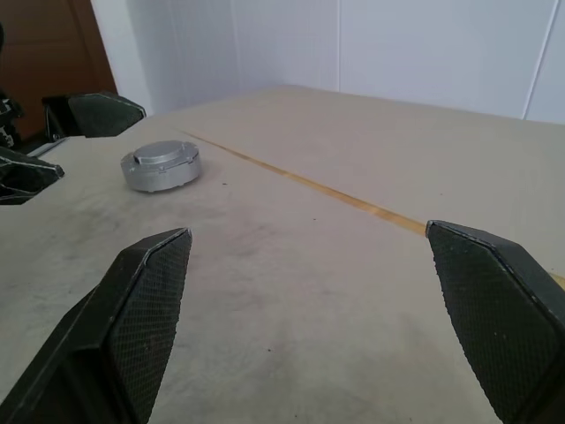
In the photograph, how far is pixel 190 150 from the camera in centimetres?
39.6

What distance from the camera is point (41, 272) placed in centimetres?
25.5

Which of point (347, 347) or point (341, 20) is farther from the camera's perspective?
point (341, 20)

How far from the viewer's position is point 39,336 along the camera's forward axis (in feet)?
0.66

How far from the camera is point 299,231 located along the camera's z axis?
278mm

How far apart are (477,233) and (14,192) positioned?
0.628ft

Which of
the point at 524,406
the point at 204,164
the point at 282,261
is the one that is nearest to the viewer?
the point at 524,406

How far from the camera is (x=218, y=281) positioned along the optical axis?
0.23 metres

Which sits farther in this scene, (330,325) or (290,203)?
(290,203)

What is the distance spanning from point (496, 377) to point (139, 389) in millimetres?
71

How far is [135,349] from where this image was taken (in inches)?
2.58

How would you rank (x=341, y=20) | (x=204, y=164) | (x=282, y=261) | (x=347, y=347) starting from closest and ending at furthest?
(x=347, y=347) → (x=282, y=261) → (x=204, y=164) → (x=341, y=20)

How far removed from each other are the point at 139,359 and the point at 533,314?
0.07m

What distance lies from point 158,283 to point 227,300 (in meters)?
0.14

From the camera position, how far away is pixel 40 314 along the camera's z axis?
217 millimetres

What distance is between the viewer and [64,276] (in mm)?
249

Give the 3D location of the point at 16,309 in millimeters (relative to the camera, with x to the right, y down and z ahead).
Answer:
(-169, 64, 222)

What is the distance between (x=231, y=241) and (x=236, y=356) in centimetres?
10.6

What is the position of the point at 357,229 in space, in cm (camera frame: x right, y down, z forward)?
(6.2, 1.4, 27.5)

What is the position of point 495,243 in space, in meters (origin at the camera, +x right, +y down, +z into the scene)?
(0.048, 0.007, 0.076)

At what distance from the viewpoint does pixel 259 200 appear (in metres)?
0.33

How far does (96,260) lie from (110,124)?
10.8 centimetres

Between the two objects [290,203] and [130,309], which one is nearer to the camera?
[130,309]
